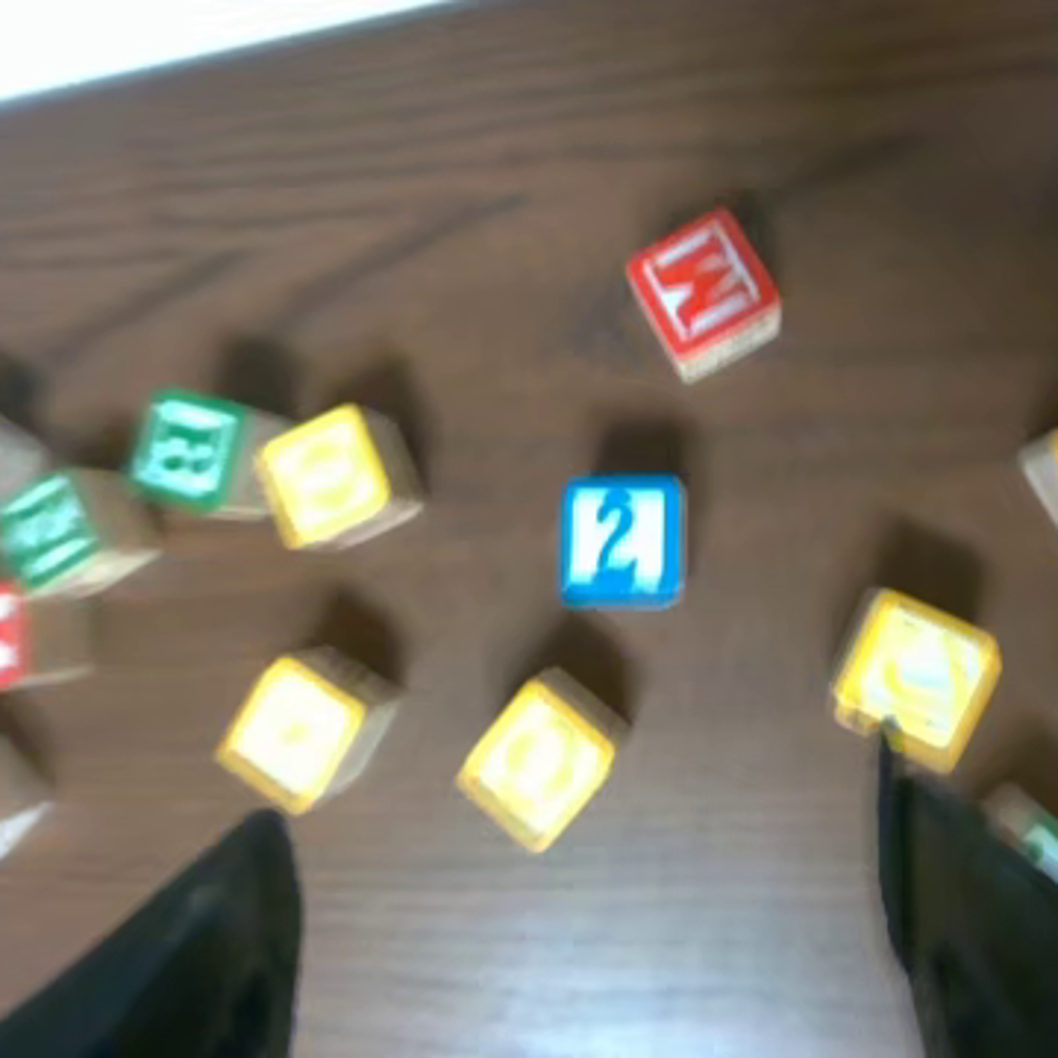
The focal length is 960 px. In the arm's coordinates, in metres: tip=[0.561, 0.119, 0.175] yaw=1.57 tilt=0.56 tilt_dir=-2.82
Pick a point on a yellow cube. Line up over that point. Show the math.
Yellow cube: pixel (915, 677)
Spot straight below the gripper: (690, 709)
Offset right in the picture ~ 0.056 m
Offset up in the picture ~ 0.012 m
Picture right, in the arm's axes = (cos(yaw), sin(yaw)) = (cos(1.57), sin(1.57)) = (0.001, 1.000)
Picture up, in the arm's axes = (-sin(yaw), cos(yaw)) = (-1.000, 0.001)
Move = offset right * picture right + offset up * picture up = 0.056 * (0.001, 1.000) + 0.012 * (-1.000, 0.001) = (-0.012, 0.056) m
Target = tip + move = (0.561, 0.119) + (-0.012, 0.056) = (0.549, 0.175) m
Length of the move = sqrt((-0.012)**2 + 0.056**2) = 0.057 m
Already lined up (within 0.02 m)? 0.057 >= 0.02, so no
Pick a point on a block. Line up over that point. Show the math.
Block: pixel (700, 277)
Spot straight below the gripper: (690, 709)
Offset right in the picture ~ 0.006 m
Offset up in the picture ~ 0.112 m
Picture right, in the arm's axes = (cos(yaw), sin(yaw)) = (cos(1.57), sin(1.57)) = (0.001, 1.000)
Picture up, in the arm's axes = (-sin(yaw), cos(yaw)) = (-1.000, 0.001)
Move = offset right * picture right + offset up * picture up = 0.006 * (0.001, 1.000) + 0.112 * (-1.000, 0.001) = (-0.112, 0.006) m
Target = tip + move = (0.561, 0.119) + (-0.112, 0.006) = (0.449, 0.125) m
Length of the move = sqrt((-0.112)**2 + 0.006**2) = 0.112 m
Already lined up (within 0.02 m)? 0.112 >= 0.02, so no
